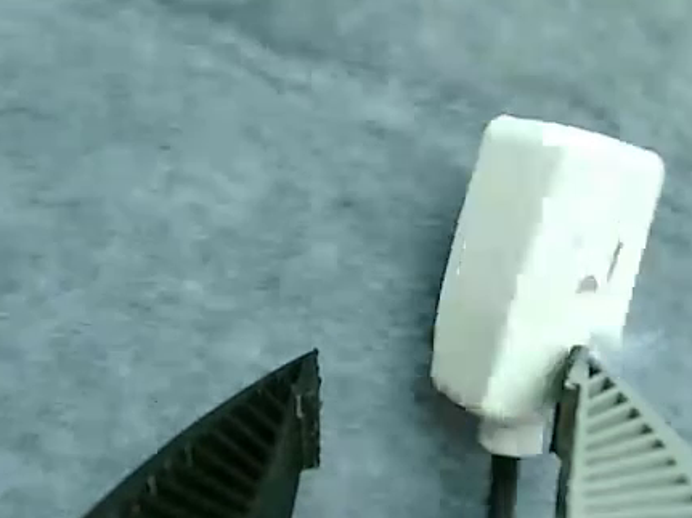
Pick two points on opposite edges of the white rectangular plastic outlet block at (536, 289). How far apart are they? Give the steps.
Physical size ~ 5.9 cm
Endpoints: (493, 451), (579, 130)
Size in pixels = sqrt((579 - 493)**2 + (451 - 130)**2) = 332 px
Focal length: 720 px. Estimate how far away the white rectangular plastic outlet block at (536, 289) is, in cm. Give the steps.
Distance = focal length * physical size / size in pixels = 720 * 5.9 / 332 = 12.8 cm
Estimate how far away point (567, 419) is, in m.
0.11
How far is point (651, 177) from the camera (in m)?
0.12
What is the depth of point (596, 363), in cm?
11.8
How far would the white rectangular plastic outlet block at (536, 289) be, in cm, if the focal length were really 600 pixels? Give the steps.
Distance = focal length * physical size / size in pixels = 600 * 5.9 / 332 = 10.7 cm
